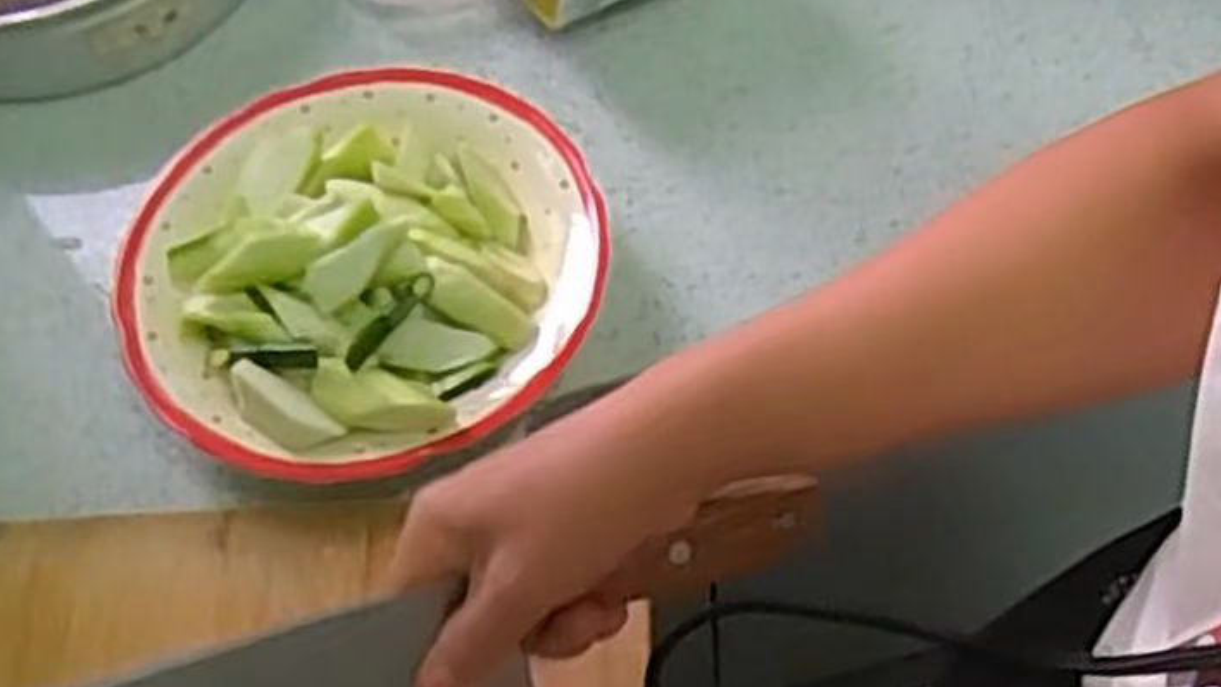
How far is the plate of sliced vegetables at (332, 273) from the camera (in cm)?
59.2
